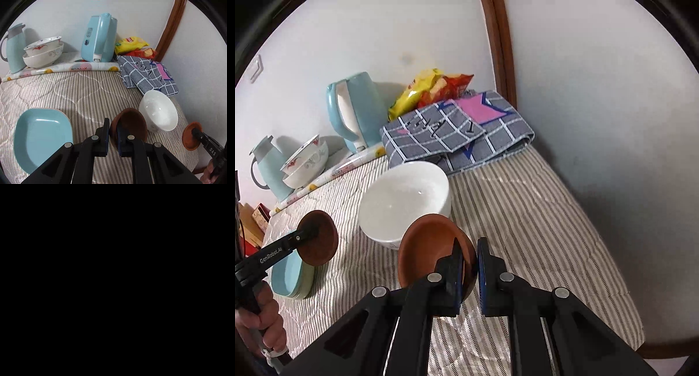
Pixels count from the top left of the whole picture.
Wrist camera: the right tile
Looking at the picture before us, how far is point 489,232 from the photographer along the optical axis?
220 millimetres

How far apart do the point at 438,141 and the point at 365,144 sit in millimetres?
214

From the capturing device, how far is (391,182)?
0.774ft

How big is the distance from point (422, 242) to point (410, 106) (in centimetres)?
39.2

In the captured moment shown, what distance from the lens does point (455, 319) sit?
156mm

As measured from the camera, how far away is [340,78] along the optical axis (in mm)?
335

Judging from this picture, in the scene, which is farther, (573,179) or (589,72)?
(573,179)

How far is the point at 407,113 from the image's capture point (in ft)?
1.335

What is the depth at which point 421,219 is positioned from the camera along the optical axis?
0.419ft

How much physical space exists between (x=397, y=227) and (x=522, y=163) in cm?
22.1

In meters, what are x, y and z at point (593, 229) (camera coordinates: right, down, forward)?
(0.164, 0.043, 0.195)

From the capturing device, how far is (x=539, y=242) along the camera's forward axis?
0.199m

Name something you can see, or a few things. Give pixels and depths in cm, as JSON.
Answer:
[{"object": "reddish-brown bowl", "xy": [429, 246], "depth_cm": 13.4}, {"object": "white bowl", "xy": [406, 202], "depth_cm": 24.0}]

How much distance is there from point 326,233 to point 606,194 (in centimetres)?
47.6

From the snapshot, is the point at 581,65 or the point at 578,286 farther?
the point at 581,65

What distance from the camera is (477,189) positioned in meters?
0.265

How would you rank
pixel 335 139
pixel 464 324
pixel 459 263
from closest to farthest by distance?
pixel 459 263
pixel 464 324
pixel 335 139

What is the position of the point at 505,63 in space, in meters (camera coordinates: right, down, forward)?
(0.109, -0.413, 0.428)
